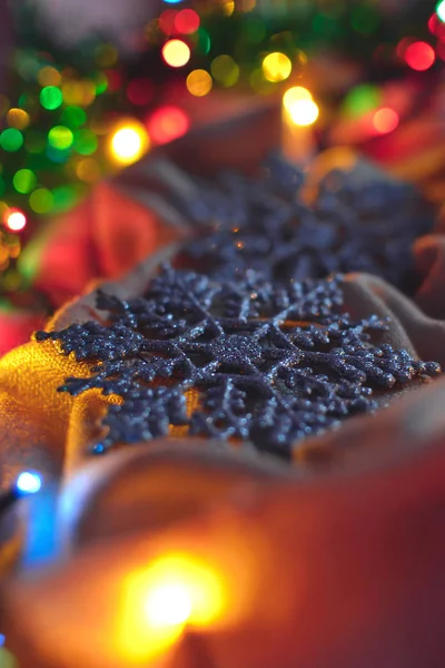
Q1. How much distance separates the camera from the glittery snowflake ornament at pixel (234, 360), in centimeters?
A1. About 23.2 centimeters.

